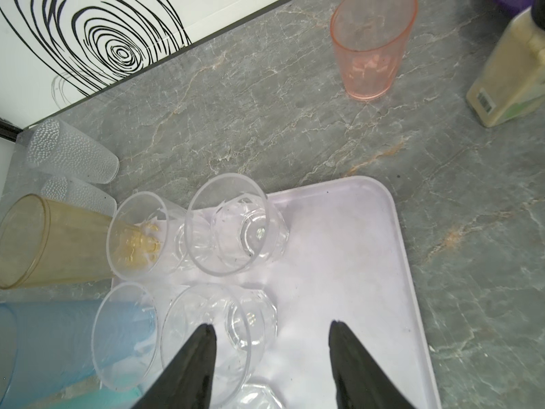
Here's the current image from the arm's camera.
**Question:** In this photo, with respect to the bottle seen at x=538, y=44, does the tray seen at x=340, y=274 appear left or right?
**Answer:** left

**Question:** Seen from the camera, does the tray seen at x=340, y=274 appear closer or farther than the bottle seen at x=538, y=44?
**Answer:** farther

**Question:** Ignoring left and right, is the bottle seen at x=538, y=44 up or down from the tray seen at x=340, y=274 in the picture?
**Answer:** up

